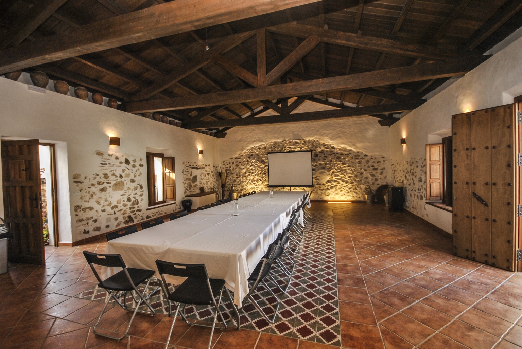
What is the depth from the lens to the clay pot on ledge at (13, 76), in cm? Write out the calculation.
Edges: (4, 75), (21, 71)
Real size across the view ≈ 27.6 cm
Size in pixels = √((21 - 4)² + (75 - 71)²) = 17 px
Focal length ≈ 230 px
Distance from the camera = focal length × real size / size in pixels = 230 × 27.6 / 17 = 373.4 cm
